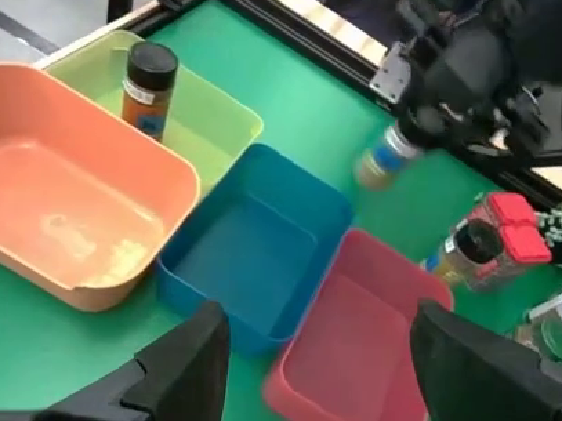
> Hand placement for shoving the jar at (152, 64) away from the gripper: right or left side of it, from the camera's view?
right
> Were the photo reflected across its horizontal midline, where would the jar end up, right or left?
left
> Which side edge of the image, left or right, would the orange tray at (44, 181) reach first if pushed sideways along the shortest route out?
left
